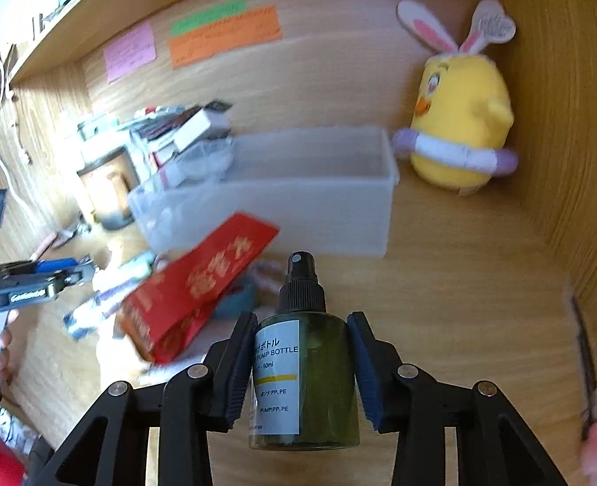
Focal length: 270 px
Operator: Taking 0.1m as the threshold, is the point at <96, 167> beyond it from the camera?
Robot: Yes.
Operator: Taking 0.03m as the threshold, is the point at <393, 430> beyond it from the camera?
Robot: Yes.
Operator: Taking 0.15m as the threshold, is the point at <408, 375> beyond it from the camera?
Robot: No.
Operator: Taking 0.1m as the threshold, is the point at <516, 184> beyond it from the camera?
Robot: Yes.
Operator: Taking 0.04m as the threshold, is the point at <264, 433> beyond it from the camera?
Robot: Yes.
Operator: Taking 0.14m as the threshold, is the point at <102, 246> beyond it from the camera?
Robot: Yes.
